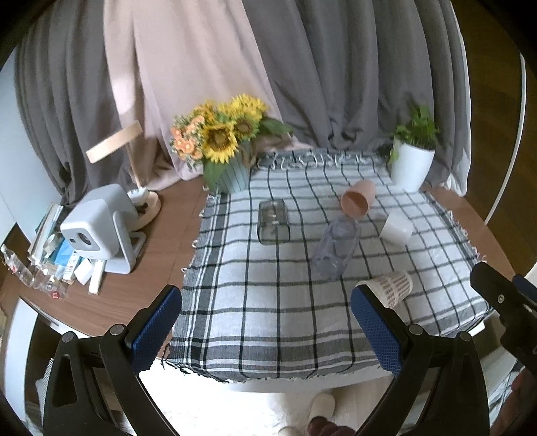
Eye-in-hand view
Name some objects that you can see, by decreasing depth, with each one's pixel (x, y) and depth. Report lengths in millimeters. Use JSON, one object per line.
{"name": "wooden desk lamp", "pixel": [148, 203], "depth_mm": 574}
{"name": "pink cup", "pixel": [356, 201], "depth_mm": 472}
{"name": "potted green plant", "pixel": [415, 143], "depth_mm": 437}
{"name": "sunflower bouquet", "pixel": [214, 136], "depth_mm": 418}
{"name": "clear plastic bottle", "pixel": [331, 257], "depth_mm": 390}
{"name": "white cup", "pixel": [398, 229], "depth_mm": 362}
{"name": "checkered tablecloth", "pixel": [251, 309], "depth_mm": 337}
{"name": "white projector", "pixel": [97, 228], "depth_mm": 314}
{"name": "white cup", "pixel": [391, 289], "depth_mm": 263}

